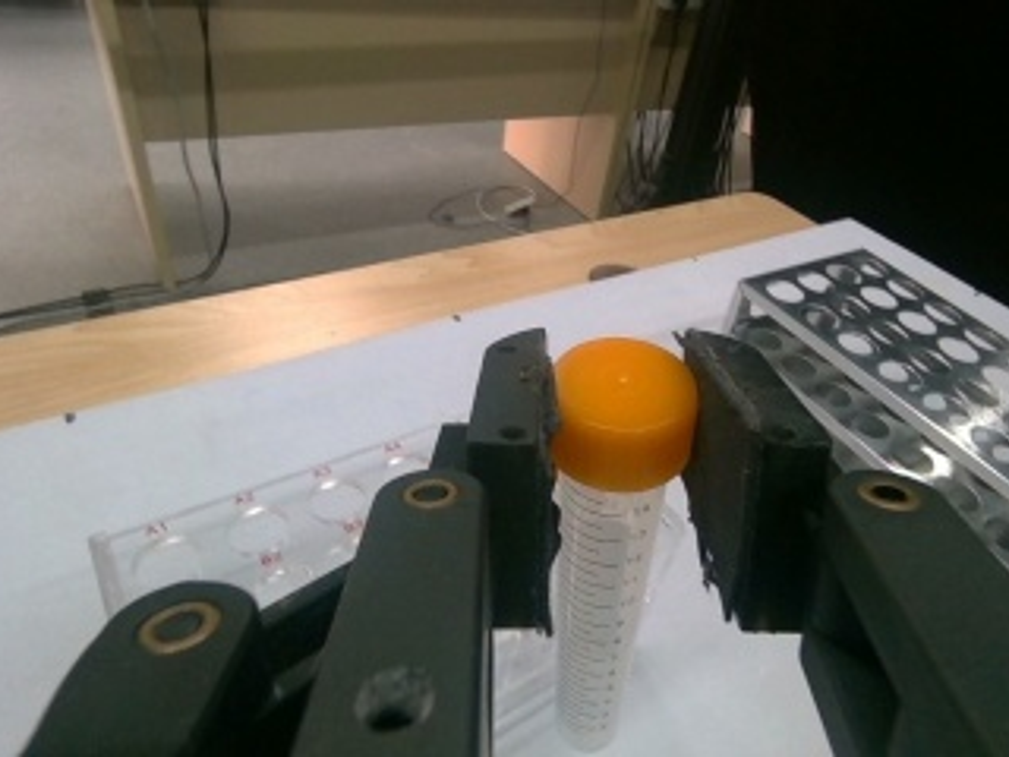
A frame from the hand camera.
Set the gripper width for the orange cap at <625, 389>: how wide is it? roughly 0.018m
